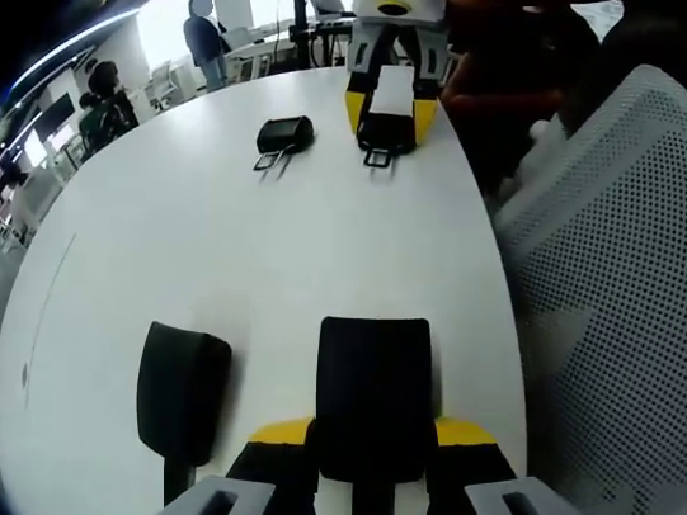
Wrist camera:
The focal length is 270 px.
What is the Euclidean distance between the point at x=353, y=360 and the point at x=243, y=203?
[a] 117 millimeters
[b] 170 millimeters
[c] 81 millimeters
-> [b]
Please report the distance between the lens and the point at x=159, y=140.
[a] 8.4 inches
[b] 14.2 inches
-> [b]
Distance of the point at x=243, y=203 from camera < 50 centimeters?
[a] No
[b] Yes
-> [b]
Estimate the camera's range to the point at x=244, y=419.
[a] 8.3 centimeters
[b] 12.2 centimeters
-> [b]
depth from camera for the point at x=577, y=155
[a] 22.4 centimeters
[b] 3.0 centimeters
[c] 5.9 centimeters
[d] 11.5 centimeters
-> [d]
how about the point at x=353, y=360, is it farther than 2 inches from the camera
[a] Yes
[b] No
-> [a]
